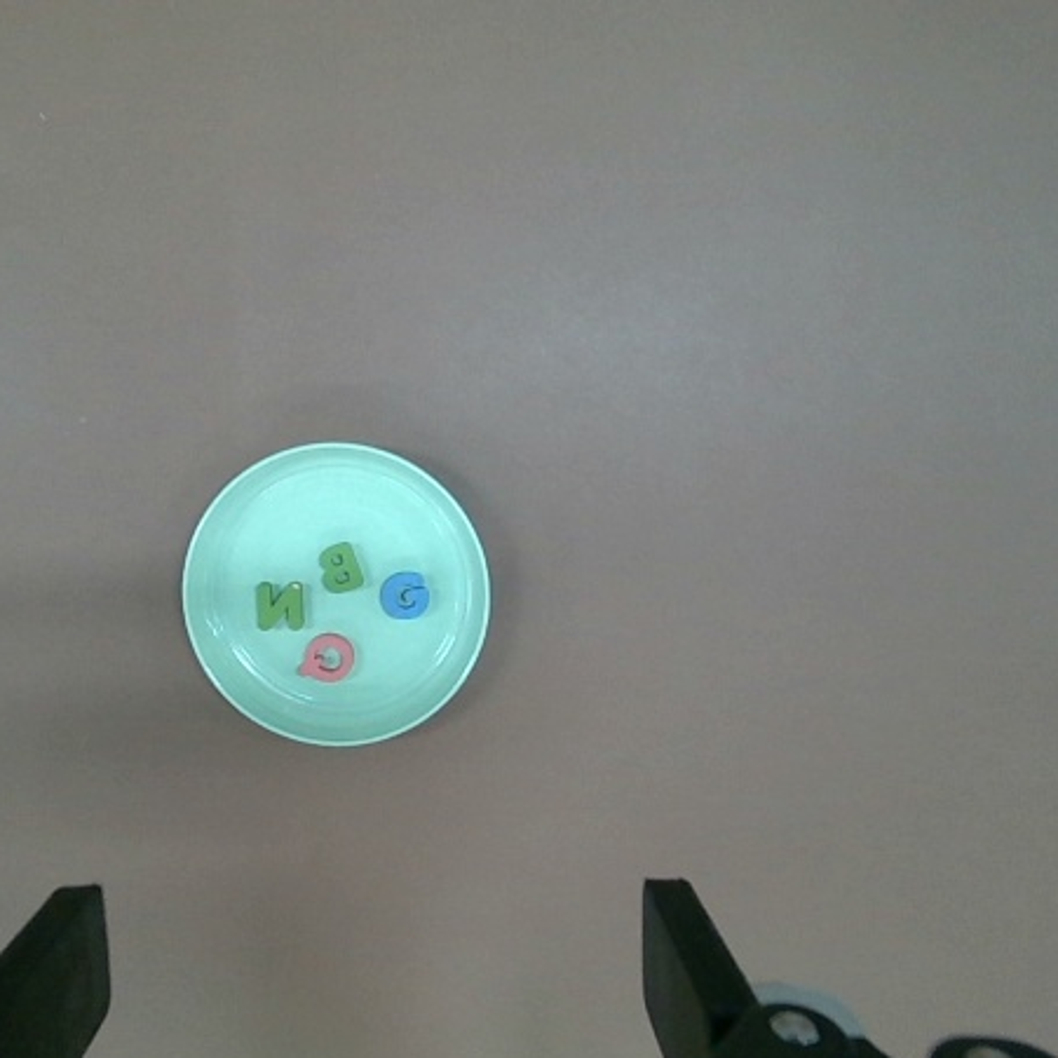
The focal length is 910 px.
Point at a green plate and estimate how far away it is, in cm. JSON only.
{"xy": [338, 587], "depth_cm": 60.3}
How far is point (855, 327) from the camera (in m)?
0.578
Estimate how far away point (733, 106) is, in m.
0.562
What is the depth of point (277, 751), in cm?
62.5
